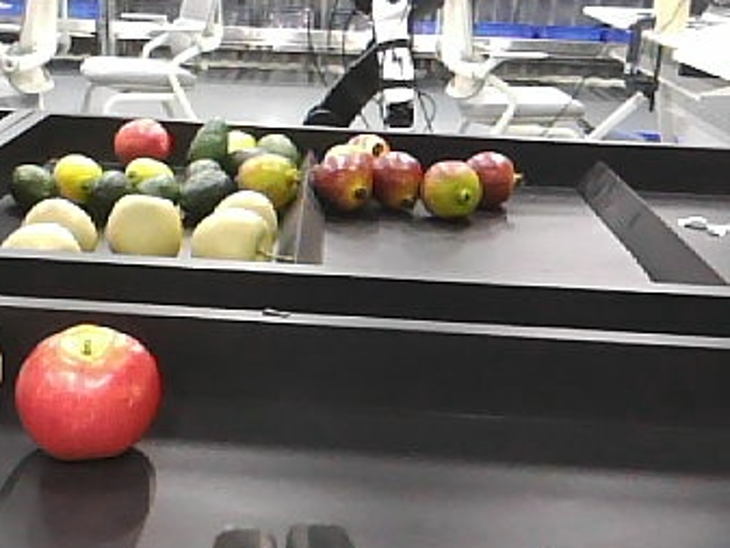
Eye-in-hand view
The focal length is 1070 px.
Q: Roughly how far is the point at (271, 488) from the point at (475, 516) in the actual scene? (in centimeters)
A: About 13.7cm, straight-line.
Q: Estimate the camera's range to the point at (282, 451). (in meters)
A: Roughly 0.773m from the viewpoint.
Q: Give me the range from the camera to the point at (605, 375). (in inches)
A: Roughly 33.6in.
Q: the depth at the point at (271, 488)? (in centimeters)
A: Its depth is about 71.9cm.
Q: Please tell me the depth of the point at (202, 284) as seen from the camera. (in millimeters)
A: Roughly 938mm.
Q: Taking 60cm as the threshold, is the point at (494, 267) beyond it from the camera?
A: yes
